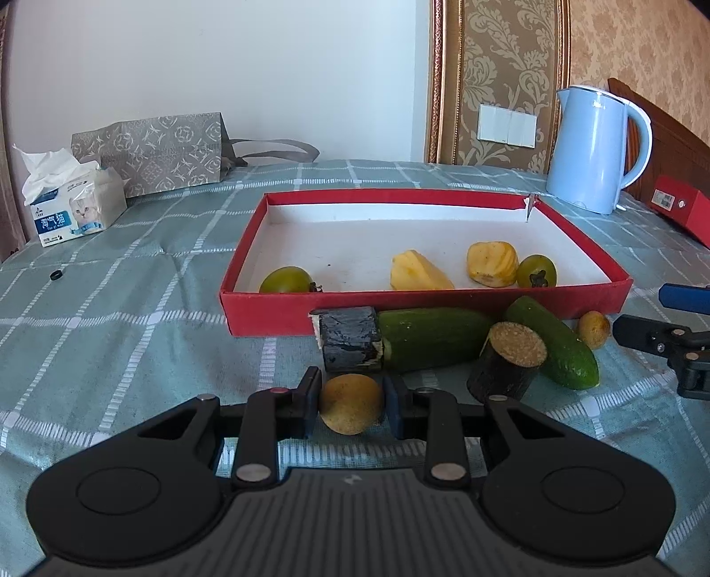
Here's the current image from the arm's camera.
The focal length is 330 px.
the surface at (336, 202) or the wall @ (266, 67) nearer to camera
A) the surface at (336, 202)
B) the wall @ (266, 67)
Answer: A)
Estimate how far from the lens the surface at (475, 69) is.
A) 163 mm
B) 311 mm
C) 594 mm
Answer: C)
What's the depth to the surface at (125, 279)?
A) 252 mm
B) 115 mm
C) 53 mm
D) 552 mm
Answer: A)
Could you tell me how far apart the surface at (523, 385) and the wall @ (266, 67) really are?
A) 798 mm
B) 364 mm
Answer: A)
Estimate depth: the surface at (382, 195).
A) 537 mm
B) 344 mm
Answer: B)
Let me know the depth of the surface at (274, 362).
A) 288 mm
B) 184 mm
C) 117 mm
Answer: B)
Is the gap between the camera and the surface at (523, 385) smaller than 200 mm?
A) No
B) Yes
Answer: B)
